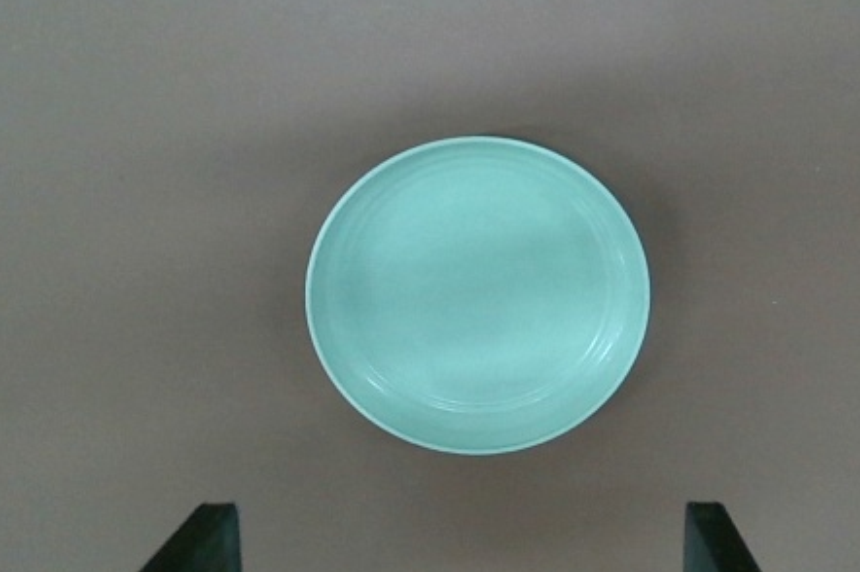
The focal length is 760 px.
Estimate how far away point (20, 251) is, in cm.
43.8
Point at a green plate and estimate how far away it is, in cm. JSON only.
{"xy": [477, 273], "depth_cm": 45.1}
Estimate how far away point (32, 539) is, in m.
0.495
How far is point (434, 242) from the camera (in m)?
0.443
